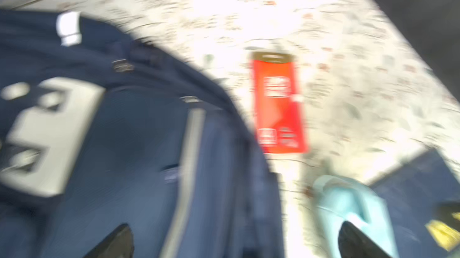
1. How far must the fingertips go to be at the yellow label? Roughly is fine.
0.43 meters
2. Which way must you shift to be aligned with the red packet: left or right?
right
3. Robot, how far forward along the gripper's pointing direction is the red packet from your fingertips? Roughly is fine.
0.25 meters
